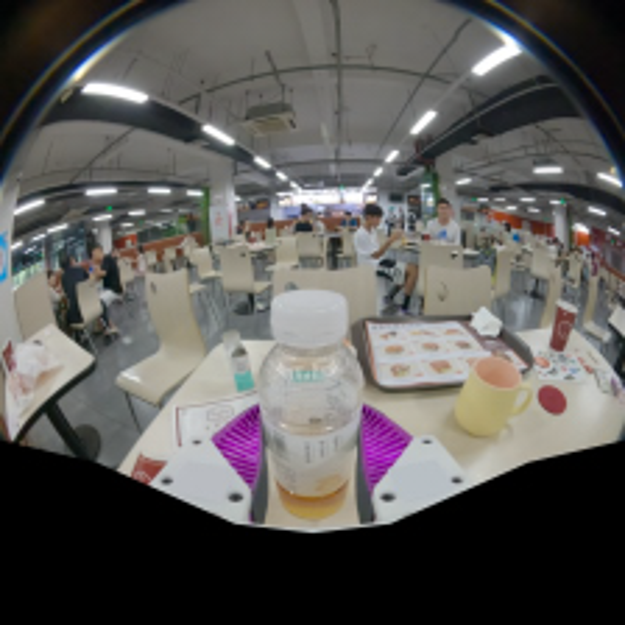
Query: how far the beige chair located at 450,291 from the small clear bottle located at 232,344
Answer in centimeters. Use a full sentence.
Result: The estimated distance from the small clear bottle located at 232,344 to the beige chair located at 450,291 is 72.8 cm.
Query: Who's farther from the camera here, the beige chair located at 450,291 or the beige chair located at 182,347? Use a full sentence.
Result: Ranking the beige chair located at 450,291 and the beige chair located at 182,347 by depth, the farther comes out as the beige chair located at 182,347.
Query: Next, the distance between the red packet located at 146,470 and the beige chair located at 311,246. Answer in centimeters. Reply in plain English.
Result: Straight-line distance, the red packet located at 146,470 to the beige chair located at 311,246: 377.8 cm.
